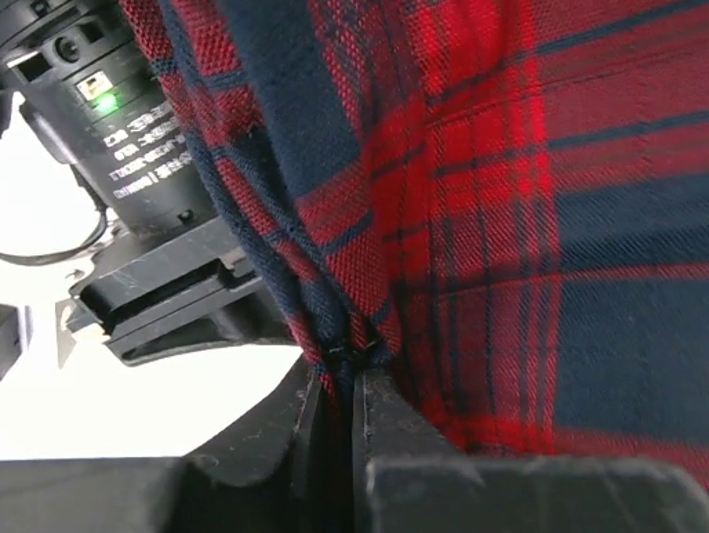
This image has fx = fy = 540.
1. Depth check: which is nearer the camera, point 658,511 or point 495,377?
point 658,511
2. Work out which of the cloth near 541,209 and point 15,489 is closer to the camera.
point 15,489
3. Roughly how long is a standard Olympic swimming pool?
An Olympic swimming pool is 50 metres long.
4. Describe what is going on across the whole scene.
Dark gripper fingers at the bottom are closed on a bunched fold of fabric, which fills the right side of the view. To the left is a black piece of equipment with a small green light, white printed text and a cable, against a bright white background.
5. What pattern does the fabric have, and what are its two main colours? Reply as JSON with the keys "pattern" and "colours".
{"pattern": "plaid", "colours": ["red", "navy blue"]}
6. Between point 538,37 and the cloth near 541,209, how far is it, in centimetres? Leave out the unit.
4.2
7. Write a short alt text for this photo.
A gripper pinches a piece of patterned fabric, with black robotic equipment visible behind it on the left.
